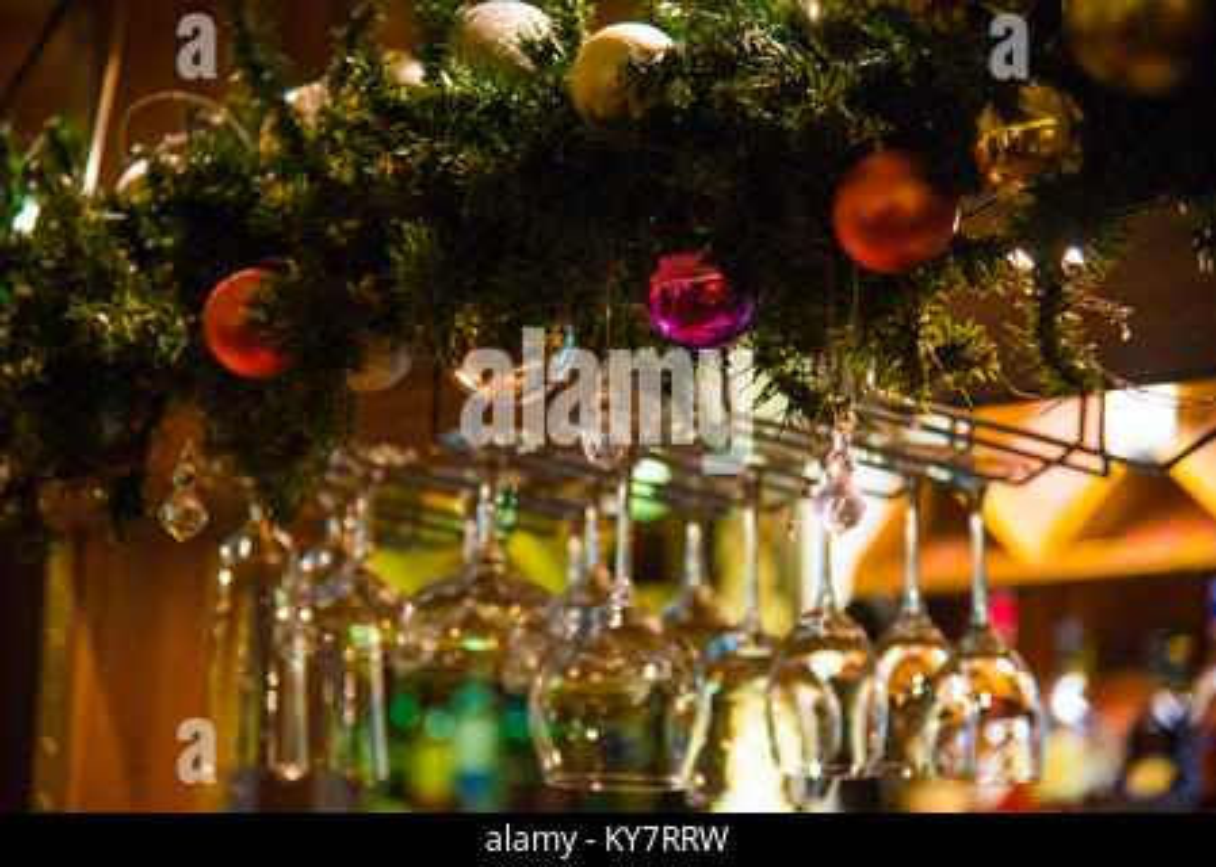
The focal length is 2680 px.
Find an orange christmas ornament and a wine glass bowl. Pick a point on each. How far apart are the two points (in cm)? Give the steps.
Orange christmas ornament: at (892, 212), depth ≈ 134.8 cm
Wine glass bowl: at (846, 681), depth ≈ 164.7 cm
Offset in the image plane ≈ 26.3 cm
Depth offset = 164.7 - 134.8 = 29.9 cm
Distance = √(offset in the image plane² + depth offset²) = √(26.3² + 29.9²) = 39.8 cm
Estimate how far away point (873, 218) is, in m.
1.348
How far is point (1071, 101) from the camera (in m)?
1.294
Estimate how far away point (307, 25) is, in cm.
227.7
